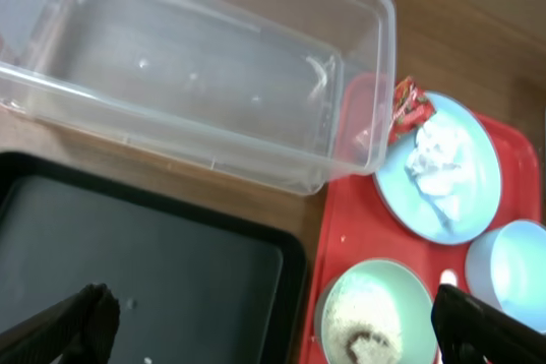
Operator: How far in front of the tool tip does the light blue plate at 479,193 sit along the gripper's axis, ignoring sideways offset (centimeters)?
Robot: 29.2
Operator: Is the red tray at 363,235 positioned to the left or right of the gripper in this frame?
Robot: right
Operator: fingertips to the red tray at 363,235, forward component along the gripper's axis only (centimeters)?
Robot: 22.9
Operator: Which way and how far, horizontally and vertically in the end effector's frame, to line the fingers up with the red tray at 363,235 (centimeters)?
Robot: right by 9.6, down by 13.6
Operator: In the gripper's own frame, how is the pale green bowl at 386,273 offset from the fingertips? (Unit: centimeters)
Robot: right by 11.4, down by 15.6, forward by 19.1
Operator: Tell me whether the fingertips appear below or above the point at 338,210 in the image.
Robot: below
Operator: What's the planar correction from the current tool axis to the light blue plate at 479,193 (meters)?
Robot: right by 0.254, down by 0.118
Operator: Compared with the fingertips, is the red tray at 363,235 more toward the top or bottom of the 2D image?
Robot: top
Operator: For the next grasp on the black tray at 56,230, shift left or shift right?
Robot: left
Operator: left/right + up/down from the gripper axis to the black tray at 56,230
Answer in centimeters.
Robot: left by 18.4, down by 8.4
